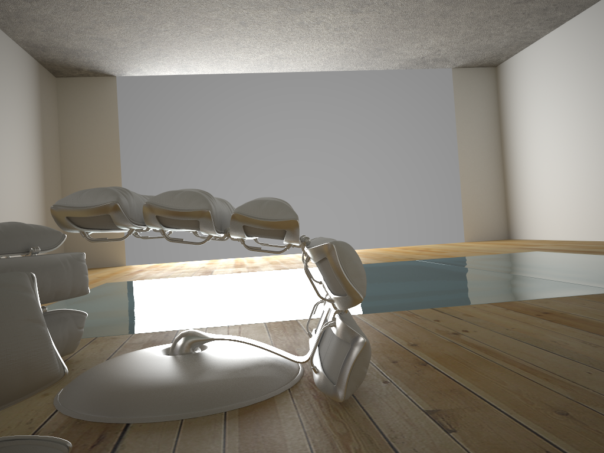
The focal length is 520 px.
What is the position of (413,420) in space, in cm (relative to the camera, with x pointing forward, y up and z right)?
(86, -35, 18)

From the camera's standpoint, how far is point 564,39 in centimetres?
590

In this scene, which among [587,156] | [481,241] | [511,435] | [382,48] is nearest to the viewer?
[511,435]

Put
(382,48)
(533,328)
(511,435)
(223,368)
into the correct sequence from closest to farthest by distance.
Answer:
(511,435)
(223,368)
(533,328)
(382,48)

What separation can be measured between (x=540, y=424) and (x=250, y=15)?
16.2 ft

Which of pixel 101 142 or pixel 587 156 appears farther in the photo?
pixel 101 142

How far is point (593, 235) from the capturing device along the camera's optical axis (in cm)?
561

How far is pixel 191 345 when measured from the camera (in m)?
1.18

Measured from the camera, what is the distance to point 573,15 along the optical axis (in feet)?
18.5

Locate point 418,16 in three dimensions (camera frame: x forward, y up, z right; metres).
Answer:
(5.43, 2.01, 1.21)

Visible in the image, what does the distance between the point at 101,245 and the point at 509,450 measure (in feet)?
21.5

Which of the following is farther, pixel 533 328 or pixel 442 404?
pixel 533 328

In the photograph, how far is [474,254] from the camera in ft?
15.5

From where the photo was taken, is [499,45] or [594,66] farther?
[499,45]

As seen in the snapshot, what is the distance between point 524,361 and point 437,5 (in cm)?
472

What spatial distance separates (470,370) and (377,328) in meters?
0.53

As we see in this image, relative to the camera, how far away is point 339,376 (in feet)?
3.08

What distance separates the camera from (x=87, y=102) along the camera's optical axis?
670 cm

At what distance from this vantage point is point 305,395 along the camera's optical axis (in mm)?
1028

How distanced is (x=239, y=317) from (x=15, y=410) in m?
1.04

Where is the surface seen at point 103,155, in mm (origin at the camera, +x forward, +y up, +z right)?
(6698, 710, -2543)

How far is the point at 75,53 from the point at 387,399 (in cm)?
598

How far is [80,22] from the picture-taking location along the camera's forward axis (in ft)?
16.5
